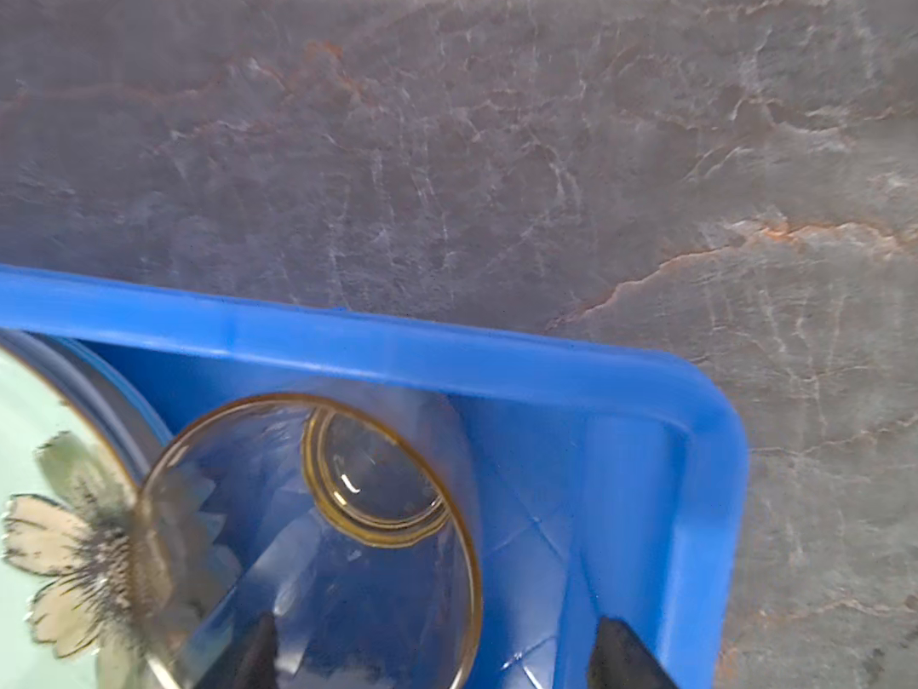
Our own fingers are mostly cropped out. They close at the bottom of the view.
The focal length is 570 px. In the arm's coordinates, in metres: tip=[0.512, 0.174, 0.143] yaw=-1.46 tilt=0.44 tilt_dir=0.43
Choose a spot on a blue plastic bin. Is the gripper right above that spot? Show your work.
Blue plastic bin: pixel (558, 470)
Where the gripper would land: (475, 453)
Gap right in the image ≈ 0.031 m
Gap up in the image ≈ -0.004 m
Image right, in the arm's axes = (cos(yaw), sin(yaw)) = (cos(-1.46), sin(-1.46)) = (0.111, -0.994)
Image up, in the arm's axes = (-sin(yaw), cos(yaw)) = (0.994, 0.111)
Move = gap right * image right + gap up * image up = 0.031 * (0.111, -0.994) + (-0.004) * (0.994, 0.111) = (-0.001, -0.031) m
New position = tip + move = (0.512, 0.174) + (-0.001, -0.031) = (0.511, 0.143) m
Length of the move = sqrt((-0.001)^2 + (-0.031)^2) = 0.031 m
Lined up (within 0.02 m)? 0.031 >= 0.02, so no
